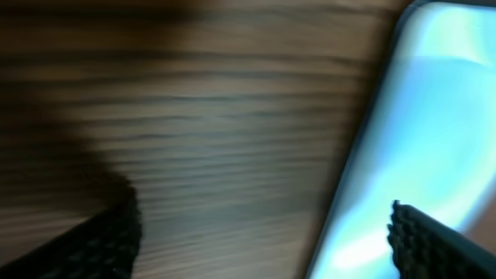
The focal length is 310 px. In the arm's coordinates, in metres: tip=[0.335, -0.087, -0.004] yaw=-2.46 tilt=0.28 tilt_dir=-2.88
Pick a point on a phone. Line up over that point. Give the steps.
Phone: pixel (473, 91)
Where the gripper would land: (255, 189)
Gap right in the image ≈ 0.072 m
Gap up in the image ≈ 0.030 m
Image right, in the arm's axes = (cos(yaw), sin(yaw)) = (cos(-2.46), sin(-2.46)) = (-0.777, -0.630)
Image up, in the arm's axes = (-sin(yaw), cos(yaw)) = (0.630, -0.777)
Move = gap right * image right + gap up * image up = 0.072 * (-0.777, -0.630) + 0.030 * (0.630, -0.777) = (-0.037, -0.069) m
New position = tip + move = (0.335, -0.087) + (-0.037, -0.069) = (0.298, -0.156) m
Distance to move = sqrt((-0.037)^2 + (-0.069)^2) = 0.078 m
Lined up before the move (within 0.02 m)? 0.078 >= 0.02, so no
